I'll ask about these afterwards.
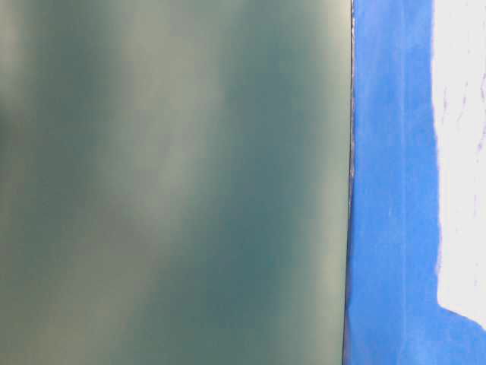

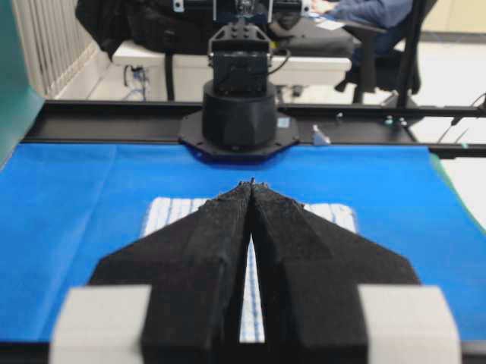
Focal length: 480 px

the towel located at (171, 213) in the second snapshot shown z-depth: 63.6 cm.
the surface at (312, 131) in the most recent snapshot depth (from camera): 87.2 cm.
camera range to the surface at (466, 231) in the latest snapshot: 61.9 cm.
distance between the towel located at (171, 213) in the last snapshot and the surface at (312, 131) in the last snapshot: 35.1 cm.
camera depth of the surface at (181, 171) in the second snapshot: 73.9 cm.
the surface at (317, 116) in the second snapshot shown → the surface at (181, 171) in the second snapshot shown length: 32.6 cm.
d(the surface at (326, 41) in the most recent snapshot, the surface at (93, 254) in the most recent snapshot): 107.5 cm.
